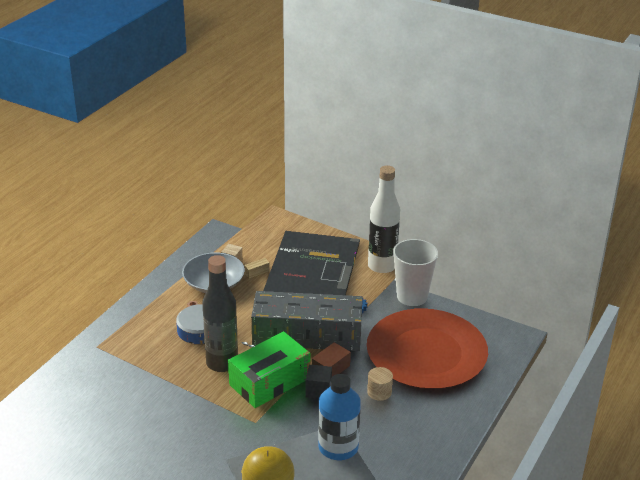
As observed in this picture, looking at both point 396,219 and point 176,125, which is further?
point 176,125

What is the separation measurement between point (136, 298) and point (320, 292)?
14.40 inches

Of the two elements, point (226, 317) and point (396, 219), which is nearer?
point (226, 317)

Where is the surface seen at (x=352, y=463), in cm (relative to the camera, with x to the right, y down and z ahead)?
(5.0, 34.6, 168.4)

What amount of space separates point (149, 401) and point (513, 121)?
95.3 cm

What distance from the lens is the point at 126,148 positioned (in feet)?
14.211

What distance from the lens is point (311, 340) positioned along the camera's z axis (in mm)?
2028

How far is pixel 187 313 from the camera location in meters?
2.066

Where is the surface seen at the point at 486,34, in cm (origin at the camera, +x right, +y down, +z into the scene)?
(33.7, -41.6, 220.3)

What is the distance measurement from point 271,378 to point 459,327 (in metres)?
0.403

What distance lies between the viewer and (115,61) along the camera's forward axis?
4591 millimetres

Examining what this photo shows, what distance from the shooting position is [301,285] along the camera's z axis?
2.183 m

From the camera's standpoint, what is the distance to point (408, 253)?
215.7 centimetres

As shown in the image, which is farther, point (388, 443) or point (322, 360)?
point (322, 360)

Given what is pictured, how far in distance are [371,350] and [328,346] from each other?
0.275 ft

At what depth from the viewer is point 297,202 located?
2.697 metres

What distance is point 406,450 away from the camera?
183.2cm
